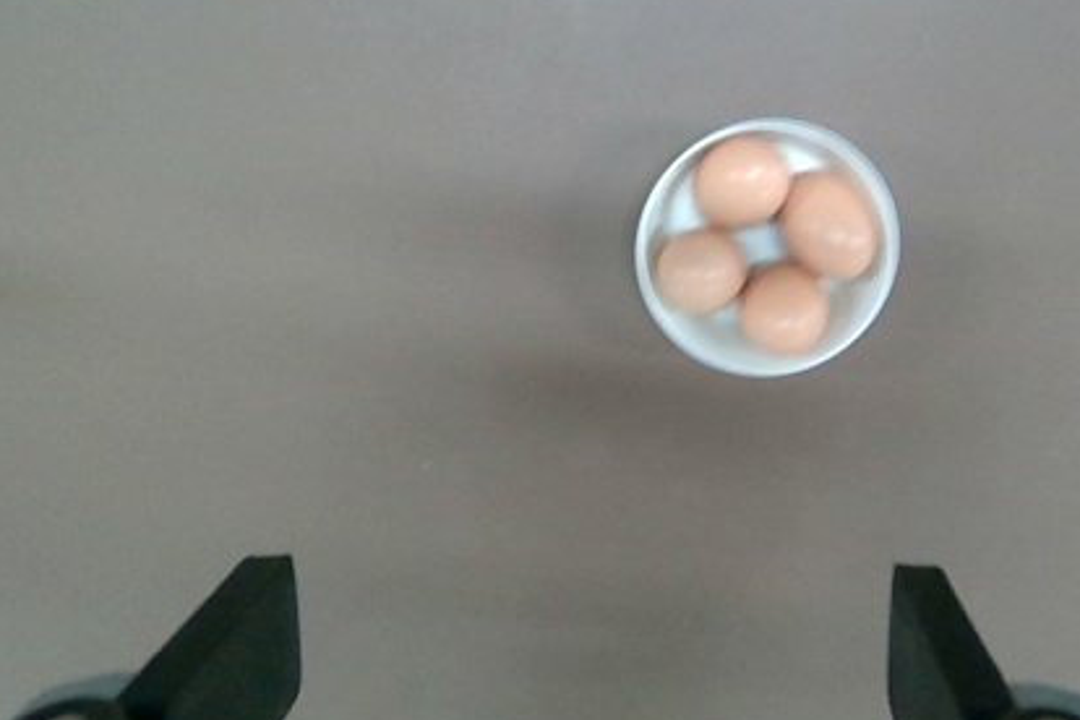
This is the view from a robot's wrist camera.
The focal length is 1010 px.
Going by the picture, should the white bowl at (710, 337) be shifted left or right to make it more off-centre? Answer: right
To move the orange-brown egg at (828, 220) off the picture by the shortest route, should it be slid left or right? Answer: right
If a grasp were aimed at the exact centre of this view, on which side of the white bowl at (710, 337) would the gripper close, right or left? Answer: left
